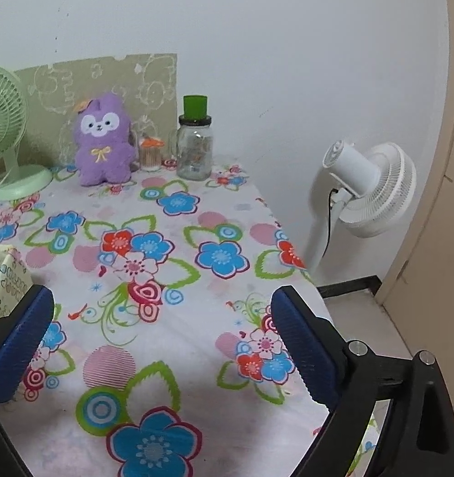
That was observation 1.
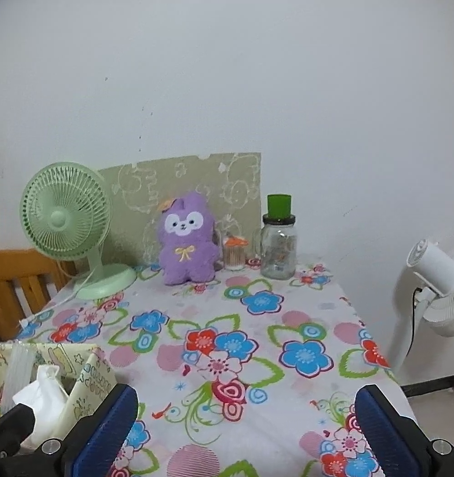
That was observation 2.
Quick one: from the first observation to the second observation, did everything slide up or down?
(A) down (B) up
A
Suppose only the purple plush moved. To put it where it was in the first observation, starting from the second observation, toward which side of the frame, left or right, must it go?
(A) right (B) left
B
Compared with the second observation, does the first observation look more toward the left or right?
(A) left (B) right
B
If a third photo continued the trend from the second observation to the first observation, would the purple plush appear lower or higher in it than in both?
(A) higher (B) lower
A
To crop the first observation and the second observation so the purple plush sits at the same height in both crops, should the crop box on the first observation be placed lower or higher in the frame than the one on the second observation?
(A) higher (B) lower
A
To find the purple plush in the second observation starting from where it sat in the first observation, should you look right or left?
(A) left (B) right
B
